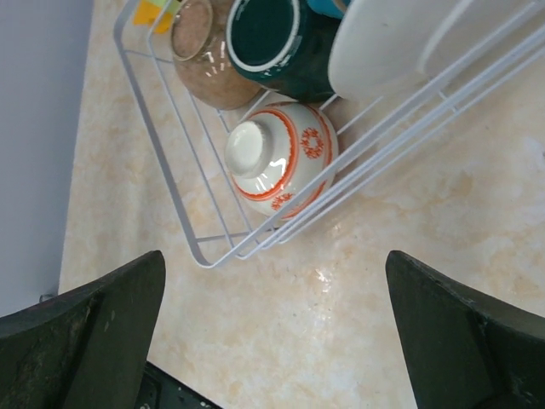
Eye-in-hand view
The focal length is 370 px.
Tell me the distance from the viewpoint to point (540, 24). ~25.8 centimeters
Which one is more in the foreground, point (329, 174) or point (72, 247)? Point (329, 174)
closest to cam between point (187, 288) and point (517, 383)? Point (517, 383)
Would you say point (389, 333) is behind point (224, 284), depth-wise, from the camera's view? No
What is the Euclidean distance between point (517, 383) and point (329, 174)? ~17.5 centimeters
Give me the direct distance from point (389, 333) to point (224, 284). ~20.1 centimeters
